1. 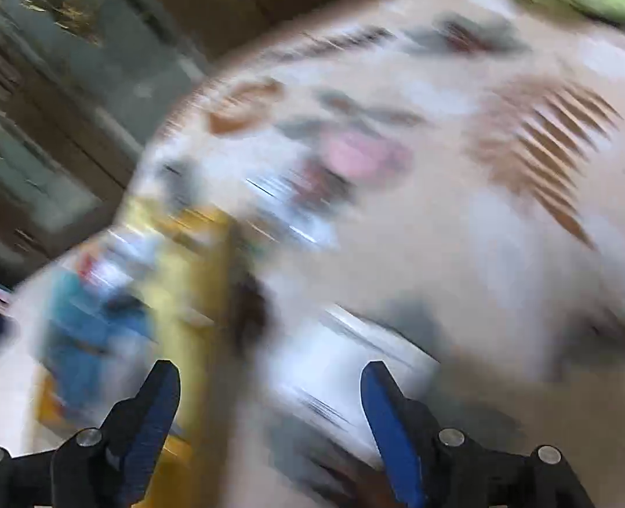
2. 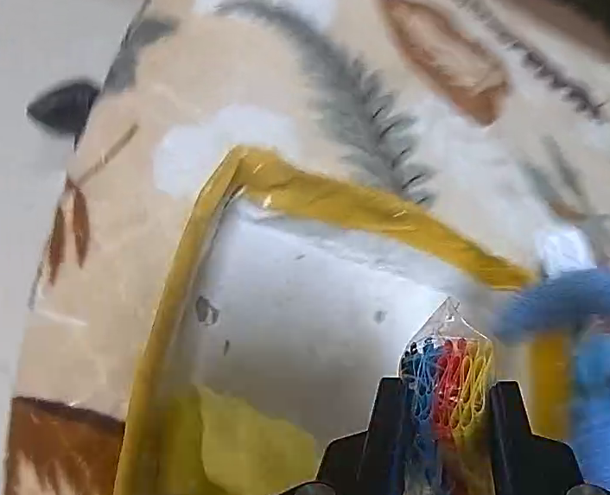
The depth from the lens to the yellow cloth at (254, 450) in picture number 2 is 16.5 centimeters.
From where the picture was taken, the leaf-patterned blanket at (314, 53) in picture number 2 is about 33.7 centimeters away.
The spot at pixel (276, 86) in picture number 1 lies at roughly 41.3 centimeters from the camera.
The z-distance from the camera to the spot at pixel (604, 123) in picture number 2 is 48.1 centimeters.
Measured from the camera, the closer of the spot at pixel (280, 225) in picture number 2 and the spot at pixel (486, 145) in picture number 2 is the spot at pixel (280, 225) in picture number 2.
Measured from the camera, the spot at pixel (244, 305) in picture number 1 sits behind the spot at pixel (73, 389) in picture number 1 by 6.9 centimeters.
